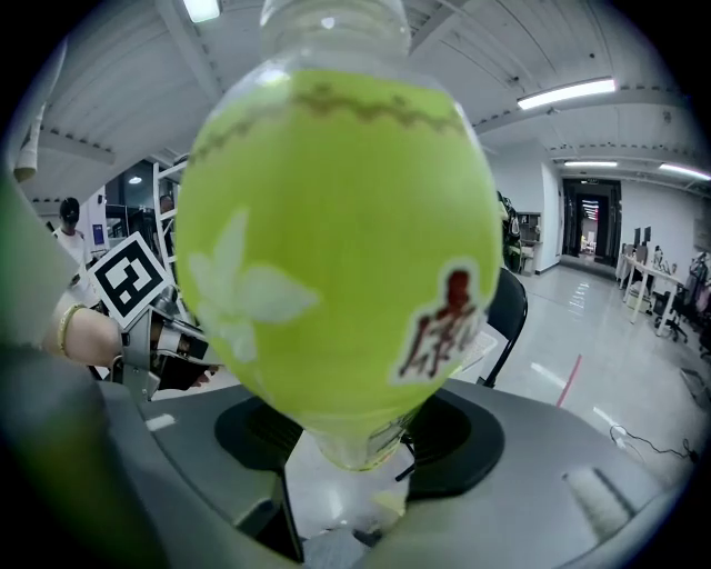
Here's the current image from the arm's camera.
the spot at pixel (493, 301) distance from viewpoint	44.8 cm
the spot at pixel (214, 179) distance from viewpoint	4.6 cm
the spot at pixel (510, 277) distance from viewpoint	41.3 cm
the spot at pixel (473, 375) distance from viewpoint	37.3 cm
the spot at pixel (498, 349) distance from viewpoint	39.0 cm
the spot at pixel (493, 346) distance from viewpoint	35.7 cm
